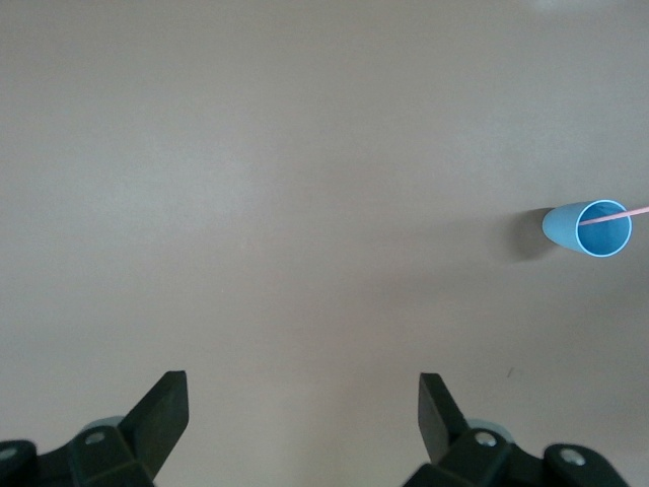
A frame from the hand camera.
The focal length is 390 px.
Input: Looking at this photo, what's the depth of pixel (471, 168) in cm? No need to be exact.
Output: ~61 cm
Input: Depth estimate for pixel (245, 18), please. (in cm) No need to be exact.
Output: ~58 cm
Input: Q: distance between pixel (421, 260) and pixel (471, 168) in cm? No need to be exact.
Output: ~16 cm
